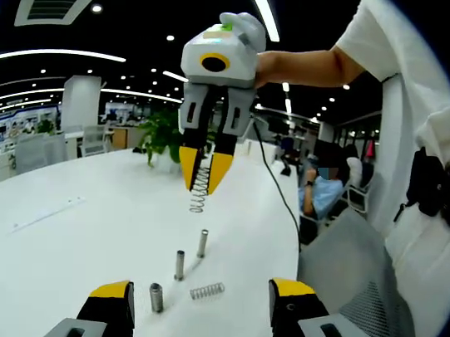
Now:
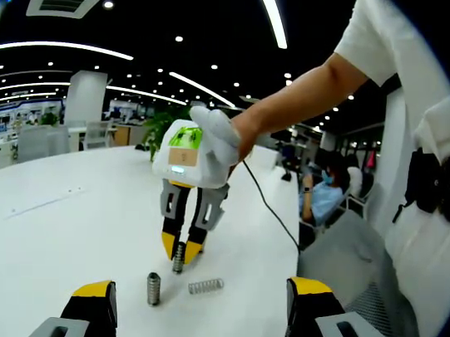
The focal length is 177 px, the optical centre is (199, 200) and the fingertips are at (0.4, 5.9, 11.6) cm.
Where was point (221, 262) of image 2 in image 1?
[222, 265]
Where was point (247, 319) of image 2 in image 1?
[246, 321]
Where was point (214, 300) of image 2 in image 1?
[215, 304]
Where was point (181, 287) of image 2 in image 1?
[183, 294]
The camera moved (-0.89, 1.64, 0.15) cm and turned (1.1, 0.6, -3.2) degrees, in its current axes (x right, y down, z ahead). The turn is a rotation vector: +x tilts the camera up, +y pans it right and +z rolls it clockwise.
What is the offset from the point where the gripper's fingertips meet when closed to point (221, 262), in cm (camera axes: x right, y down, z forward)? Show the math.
Match in image 1: (222, 265)
Lens distortion: small
Corrected for the turn = (222, 265) rotated by (-1.1, -0.6, 3.2) degrees = (217, 270)
Shift in y = 270 − 262 = 8 px, too small to triangulate
Depth ≈ 31.0 cm
Right of the camera ≈ 4.1 cm
Down from the camera ≈ 11.5 cm
Offset = (right, down, depth) − fingertips = (4.1, 11.5, 31.0) − (0.4, 5.9, 11.6) = (3.7, 5.6, 19.4) cm
Would closing now pinch that exact spot? no
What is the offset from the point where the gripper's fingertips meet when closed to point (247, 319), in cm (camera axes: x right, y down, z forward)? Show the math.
Match in image 1: (246, 321)
Lens distortion: too large to triangulate
Depth ≈ 20.3 cm
Right of the camera ≈ 6.8 cm
Down from the camera ≈ 16.9 cm
Offset = (right, down, depth) − fingertips = (6.8, 16.9, 20.3) − (0.4, 5.9, 11.6) = (6.4, 11.0, 8.7) cm
Would closing now pinch that exact spot? no
